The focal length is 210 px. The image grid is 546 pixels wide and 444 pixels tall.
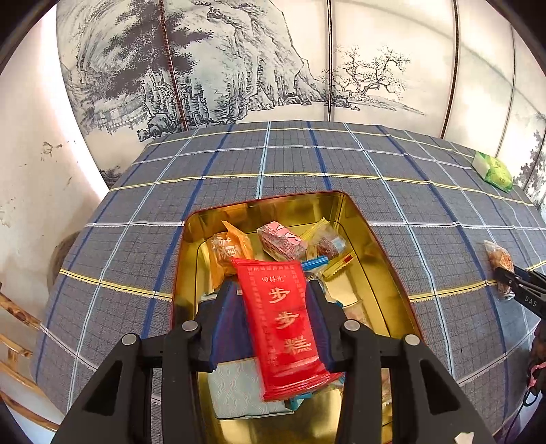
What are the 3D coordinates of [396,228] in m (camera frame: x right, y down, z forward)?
(0.165, -0.005, 0.245)

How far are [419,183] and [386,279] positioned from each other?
264mm

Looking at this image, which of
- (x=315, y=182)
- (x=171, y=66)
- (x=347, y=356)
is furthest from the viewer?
(x=171, y=66)

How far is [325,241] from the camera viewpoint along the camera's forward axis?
0.681ft

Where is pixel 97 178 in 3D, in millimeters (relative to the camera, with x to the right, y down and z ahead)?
(-811, -251, 706)

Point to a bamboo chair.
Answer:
[19, 312]

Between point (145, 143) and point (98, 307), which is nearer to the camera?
point (98, 307)

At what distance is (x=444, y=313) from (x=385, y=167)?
28.3cm

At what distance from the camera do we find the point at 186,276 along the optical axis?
18.1cm

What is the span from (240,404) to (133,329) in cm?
13.8

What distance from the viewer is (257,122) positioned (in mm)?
528

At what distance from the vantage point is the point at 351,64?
47.4 centimetres

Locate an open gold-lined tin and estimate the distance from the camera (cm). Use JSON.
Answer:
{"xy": [358, 219], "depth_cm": 19.7}

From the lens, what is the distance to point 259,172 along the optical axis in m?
0.344

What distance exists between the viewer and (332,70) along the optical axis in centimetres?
50.1

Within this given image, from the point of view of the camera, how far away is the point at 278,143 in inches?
16.55

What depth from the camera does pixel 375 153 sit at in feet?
1.260

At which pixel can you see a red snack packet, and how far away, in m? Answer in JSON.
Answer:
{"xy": [285, 324], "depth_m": 0.129}

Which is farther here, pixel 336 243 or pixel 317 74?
pixel 317 74

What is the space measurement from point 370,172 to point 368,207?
0.100 m
